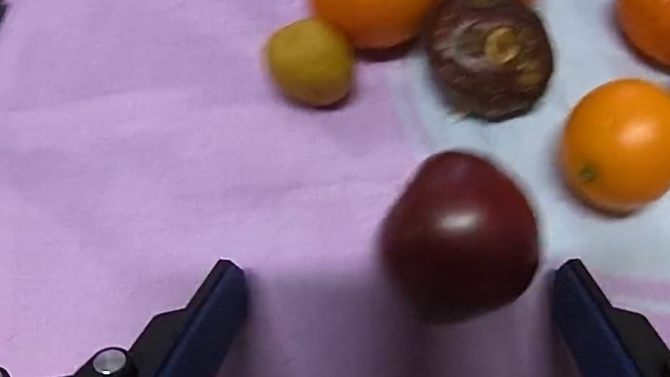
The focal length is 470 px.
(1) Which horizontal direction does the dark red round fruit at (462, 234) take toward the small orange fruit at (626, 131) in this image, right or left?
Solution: Right.
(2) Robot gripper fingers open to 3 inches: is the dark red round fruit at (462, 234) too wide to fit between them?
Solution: No.
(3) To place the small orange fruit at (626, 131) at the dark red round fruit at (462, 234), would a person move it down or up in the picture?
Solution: Down.
